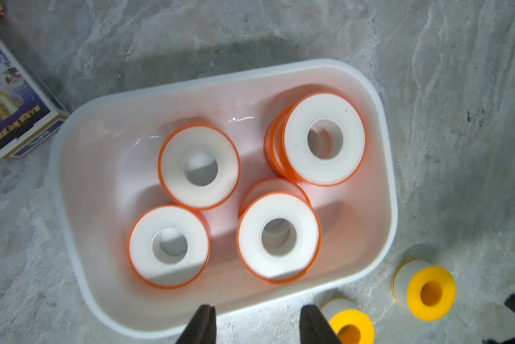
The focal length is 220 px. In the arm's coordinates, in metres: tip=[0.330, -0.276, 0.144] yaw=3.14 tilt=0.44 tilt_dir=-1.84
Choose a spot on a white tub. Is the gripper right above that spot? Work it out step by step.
White tub: at (104, 179)
Spot straight below the gripper: (245, 250)
Offset right in the image ≈ -0.125 m
Offset up in the image ≈ 0.056 m
Image right, in the arm's axes = (cos(yaw), sin(yaw)) = (cos(3.14), sin(3.14)) = (-1.000, 0.002)
Image up, in the arm's axes = (-sin(yaw), cos(yaw)) = (-0.002, -1.000)
Move = offset right × image right + offset up × image up = -0.125 × (-1.000, 0.002) + 0.056 × (-0.002, -1.000) = (0.125, -0.056) m
New position = tip + move = (0.330, -0.276) + (0.125, -0.056) = (0.455, -0.332) m
Distance to move = √(0.125² + (-0.056)²) = 0.137 m
Lined up (within 0.02 m)? 0.137 ≥ 0.02, so no
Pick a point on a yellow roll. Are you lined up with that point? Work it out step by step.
Yellow roll: at (423, 284)
Spot straight below the gripper: (245, 250)
Offset right in the image ≈ 0.194 m
Offset up in the image ≈ -0.051 m
Image right, in the arm's axes = (cos(yaw), sin(yaw)) = (cos(3.14), sin(3.14)) = (-1.000, 0.002)
Image up, in the arm's axes = (-sin(yaw), cos(yaw)) = (-0.002, -1.000)
Move = offset right × image right + offset up × image up = 0.194 × (-1.000, 0.002) + (-0.051) × (-0.002, -1.000) = (-0.194, 0.051) m
New position = tip + move = (0.330, -0.276) + (-0.194, 0.051) = (0.136, -0.225) m
Distance to move = √((-0.194)² + 0.051²) = 0.201 m
Lined up (within 0.02 m)? 0.201 ≥ 0.02, so no
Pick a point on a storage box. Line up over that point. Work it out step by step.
Storage box: at (12, 113)
Spot straight below the gripper: (245, 250)
Offset right in the image ≈ -0.194 m
Offset up in the image ≈ 0.109 m
Image right, in the arm's axes = (cos(yaw), sin(yaw)) = (cos(3.14), sin(3.14)) = (-1.000, 0.002)
Image up, in the arm's axes = (-sin(yaw), cos(yaw)) = (-0.002, -1.000)
Move = offset right × image right + offset up × image up = -0.194 × (-1.000, 0.002) + 0.109 × (-0.002, -1.000) = (0.194, -0.109) m
New position = tip + move = (0.330, -0.276) + (0.194, -0.109) = (0.524, -0.385) m
Distance to move = √(0.194² + (-0.109)²) = 0.223 m
Lined up to begin with (within 0.02 m)? 0.223 ≥ 0.02, so no
